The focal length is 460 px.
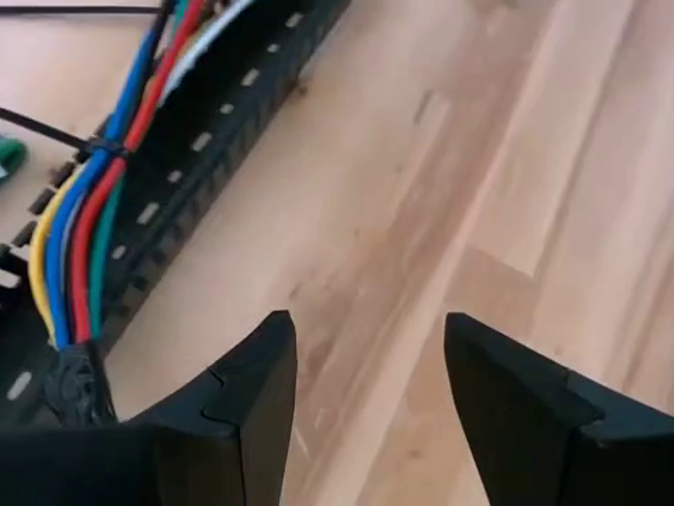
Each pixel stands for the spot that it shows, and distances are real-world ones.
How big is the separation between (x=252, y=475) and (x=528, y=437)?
42 mm

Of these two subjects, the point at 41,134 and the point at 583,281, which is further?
the point at 583,281

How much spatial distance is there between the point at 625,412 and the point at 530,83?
292 mm

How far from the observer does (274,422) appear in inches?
3.14

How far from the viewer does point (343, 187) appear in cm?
26.1

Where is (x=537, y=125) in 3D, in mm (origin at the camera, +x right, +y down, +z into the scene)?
(130, -83, 296)

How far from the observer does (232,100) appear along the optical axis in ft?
0.800

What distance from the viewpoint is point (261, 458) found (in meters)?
0.071

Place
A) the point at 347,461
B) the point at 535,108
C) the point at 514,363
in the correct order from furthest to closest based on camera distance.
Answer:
the point at 535,108, the point at 347,461, the point at 514,363

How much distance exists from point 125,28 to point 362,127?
0.491ft

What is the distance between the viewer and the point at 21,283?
20.6 centimetres

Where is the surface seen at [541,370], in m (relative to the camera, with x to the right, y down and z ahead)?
(0.034, 0.019, 0.075)

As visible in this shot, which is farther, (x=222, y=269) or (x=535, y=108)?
(x=535, y=108)

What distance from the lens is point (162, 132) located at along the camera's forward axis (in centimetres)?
23.4

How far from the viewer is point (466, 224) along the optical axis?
26.9 cm

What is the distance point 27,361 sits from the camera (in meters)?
0.198

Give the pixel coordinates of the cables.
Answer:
(93, 211)

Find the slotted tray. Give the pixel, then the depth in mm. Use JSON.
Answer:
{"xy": [209, 148], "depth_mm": 231}

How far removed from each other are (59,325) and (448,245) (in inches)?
7.78
